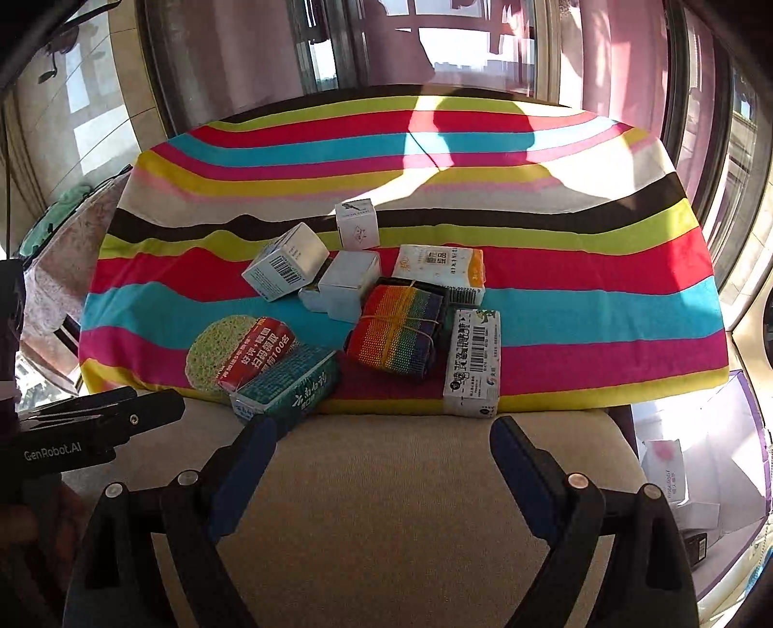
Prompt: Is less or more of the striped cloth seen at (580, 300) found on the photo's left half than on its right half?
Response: less

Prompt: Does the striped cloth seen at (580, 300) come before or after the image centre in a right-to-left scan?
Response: before

